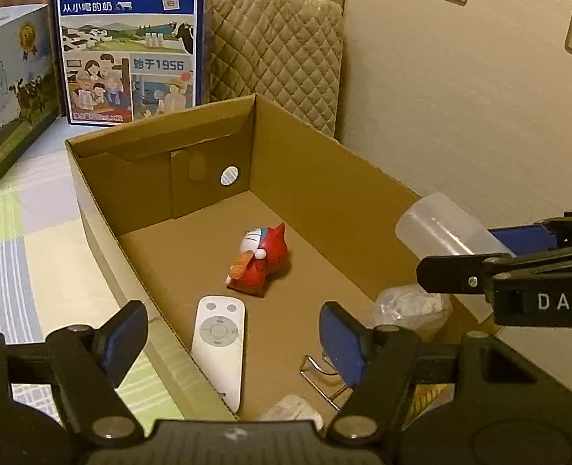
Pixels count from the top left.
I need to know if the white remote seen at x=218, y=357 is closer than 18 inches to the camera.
yep

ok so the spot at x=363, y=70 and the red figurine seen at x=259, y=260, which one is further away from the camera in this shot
That would be the spot at x=363, y=70.

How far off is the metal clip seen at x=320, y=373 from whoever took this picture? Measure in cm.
It's 32.8 centimeters away.

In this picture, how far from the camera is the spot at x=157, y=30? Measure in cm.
49.5 centimeters, roughly.

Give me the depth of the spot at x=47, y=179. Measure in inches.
It's about 18.7 inches away.

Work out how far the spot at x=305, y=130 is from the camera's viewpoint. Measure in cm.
38.7 centimeters.

